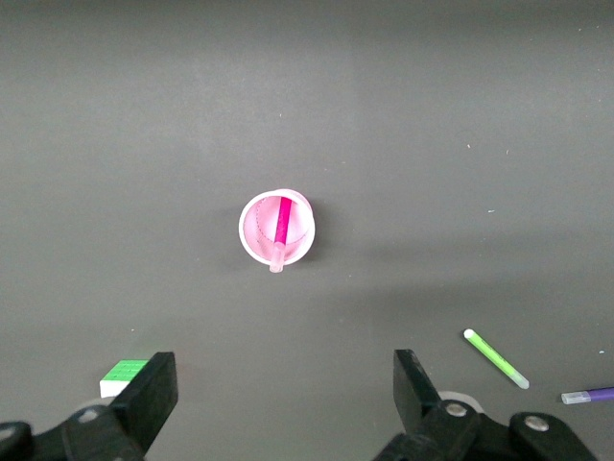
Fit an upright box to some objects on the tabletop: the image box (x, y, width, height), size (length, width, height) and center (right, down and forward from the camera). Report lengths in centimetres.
pink cup: [239, 189, 76, 76], [8.8, 8.7, 9.2], [-3.4, -0.8, 49.2] cm

